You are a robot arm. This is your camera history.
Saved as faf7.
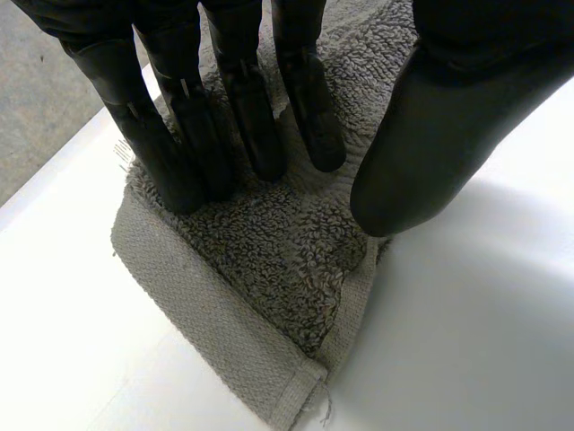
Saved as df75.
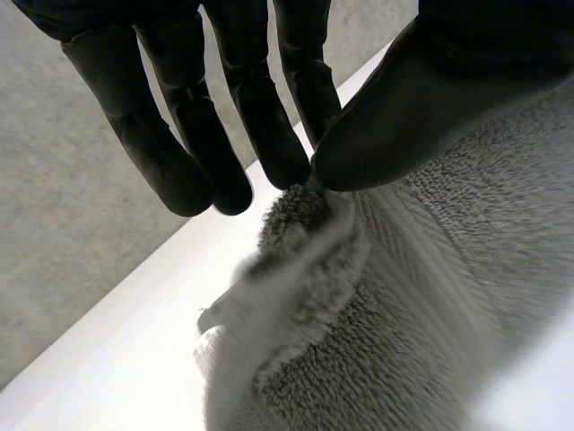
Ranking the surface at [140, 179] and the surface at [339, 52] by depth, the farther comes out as the surface at [339, 52].
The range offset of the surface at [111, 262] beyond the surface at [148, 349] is 0.147 m.
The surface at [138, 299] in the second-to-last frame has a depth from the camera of 0.314 m.
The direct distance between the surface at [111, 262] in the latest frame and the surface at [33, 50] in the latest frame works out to 0.337 m.
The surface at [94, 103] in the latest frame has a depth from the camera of 0.554 m.
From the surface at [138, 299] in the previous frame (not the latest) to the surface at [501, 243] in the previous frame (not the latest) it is 0.295 m.
